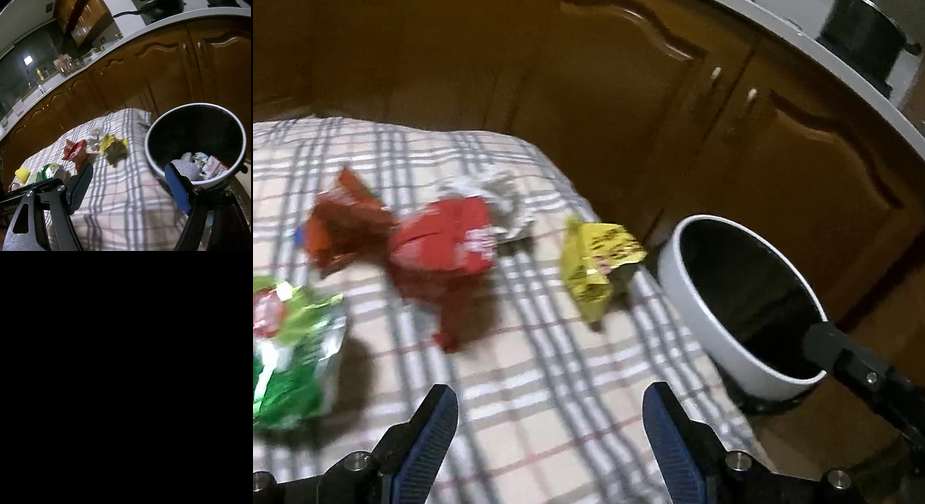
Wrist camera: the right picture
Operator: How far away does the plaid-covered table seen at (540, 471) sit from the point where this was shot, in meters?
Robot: Estimated at 0.165 m.
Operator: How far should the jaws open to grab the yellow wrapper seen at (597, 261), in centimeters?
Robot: I'd say 5.0 cm.
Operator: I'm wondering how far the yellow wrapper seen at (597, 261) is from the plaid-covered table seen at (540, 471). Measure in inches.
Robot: Straight line: 5.0 in.
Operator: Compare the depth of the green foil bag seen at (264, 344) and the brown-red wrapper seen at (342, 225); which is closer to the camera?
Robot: The green foil bag sits closer.
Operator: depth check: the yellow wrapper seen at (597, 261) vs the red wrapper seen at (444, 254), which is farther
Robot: The yellow wrapper, by depth.
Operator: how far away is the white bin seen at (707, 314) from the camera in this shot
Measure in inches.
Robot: Approximately 9.8 in.
